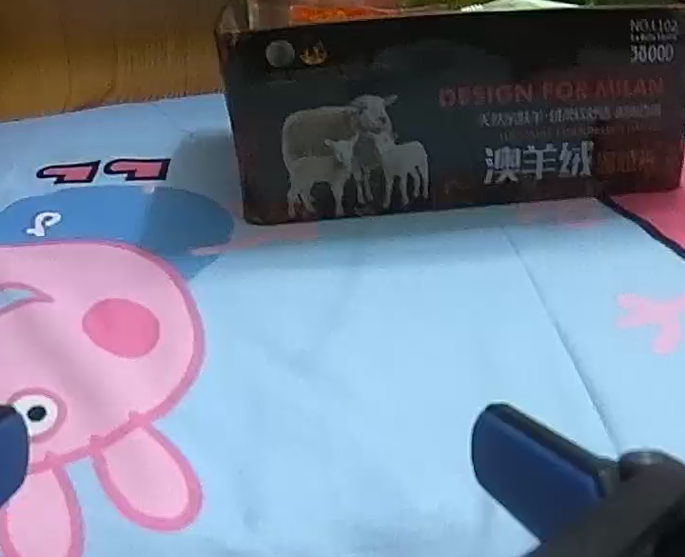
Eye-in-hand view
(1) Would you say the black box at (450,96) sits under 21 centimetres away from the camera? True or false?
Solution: False
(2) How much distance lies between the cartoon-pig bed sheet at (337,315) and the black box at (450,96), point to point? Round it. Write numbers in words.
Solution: Ten centimetres
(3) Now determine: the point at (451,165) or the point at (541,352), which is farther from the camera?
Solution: The point at (451,165)
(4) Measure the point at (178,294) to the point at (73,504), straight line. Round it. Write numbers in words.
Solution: Ten centimetres
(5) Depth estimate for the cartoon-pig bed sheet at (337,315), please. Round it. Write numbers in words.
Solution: Twenty-four centimetres
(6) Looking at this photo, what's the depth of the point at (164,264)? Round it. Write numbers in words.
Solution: Twenty-seven centimetres
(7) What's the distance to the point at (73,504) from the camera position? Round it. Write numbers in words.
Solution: Eighteen centimetres
